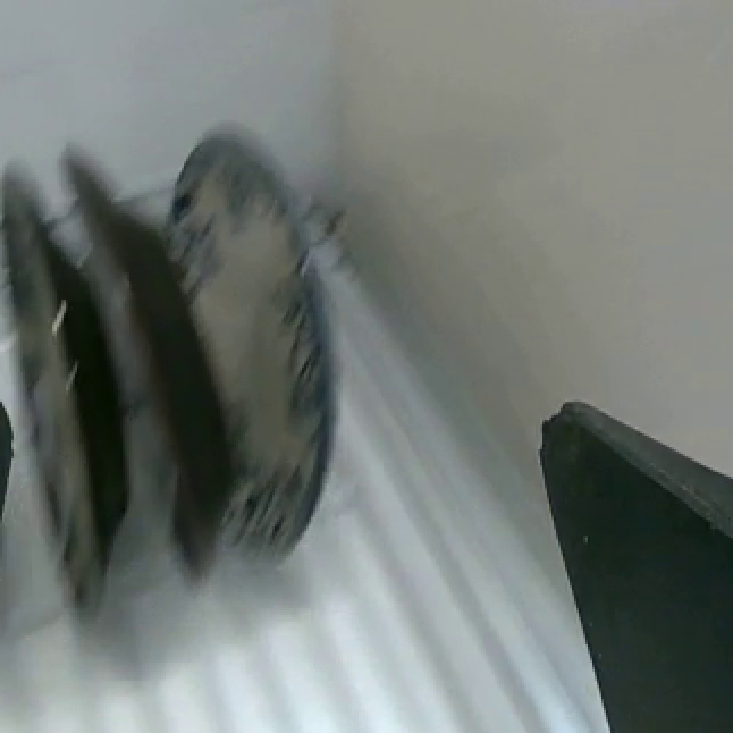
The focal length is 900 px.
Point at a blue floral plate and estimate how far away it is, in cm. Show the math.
Pixel: (237, 218)
Edge pixels: (221, 131), (296, 540)
Size in the image = √((296 − 221)² + (540 − 131)²) = 416 px
Physical size ≈ 20.5 cm
Depth = focal length × physical size ÷ size in the image = 900 × 20.5 ÷ 416 = 44.4 cm
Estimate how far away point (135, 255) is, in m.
0.361
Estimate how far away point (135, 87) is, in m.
0.598
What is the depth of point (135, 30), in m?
0.569
